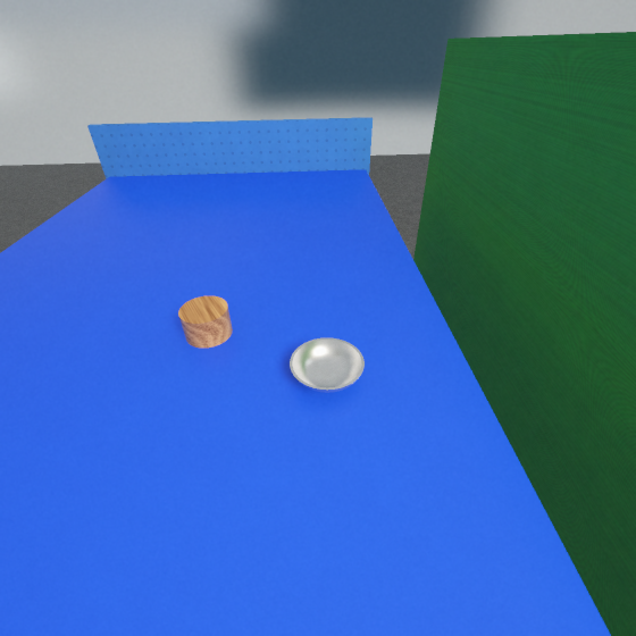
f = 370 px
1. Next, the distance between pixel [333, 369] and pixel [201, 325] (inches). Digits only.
7
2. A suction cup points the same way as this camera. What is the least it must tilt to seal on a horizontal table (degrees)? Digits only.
53
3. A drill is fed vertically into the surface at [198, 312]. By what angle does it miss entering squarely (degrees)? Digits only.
0
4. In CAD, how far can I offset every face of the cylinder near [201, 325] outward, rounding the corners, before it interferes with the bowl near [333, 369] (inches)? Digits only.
4
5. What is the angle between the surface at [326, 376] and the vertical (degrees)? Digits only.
90
